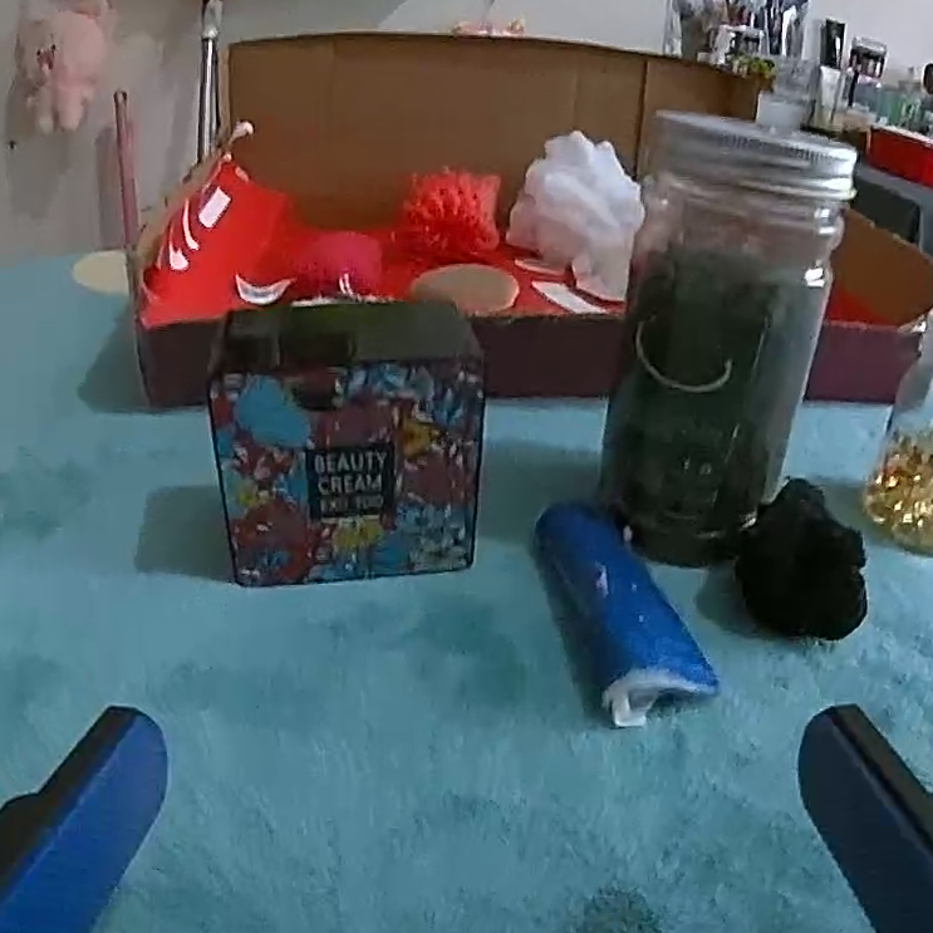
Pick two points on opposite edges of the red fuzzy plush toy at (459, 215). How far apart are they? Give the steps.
Physical size ≈ 5.5 cm
Opposite edges: (398, 215), (495, 215)
Size in pixels = 495 - 398 = 97 px
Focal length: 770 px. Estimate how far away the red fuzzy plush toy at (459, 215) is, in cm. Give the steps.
Distance = focal length · physical size / size in pixels = 770 · 5.5 / 97 = 43.7 cm
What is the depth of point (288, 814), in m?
0.146
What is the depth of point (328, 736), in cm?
16.5
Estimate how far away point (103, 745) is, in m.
0.094
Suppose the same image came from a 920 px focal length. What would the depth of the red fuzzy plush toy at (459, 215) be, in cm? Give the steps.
Distance = focal length · physical size / size in pixels = 920 · 5.5 / 97 = 52.2 cm
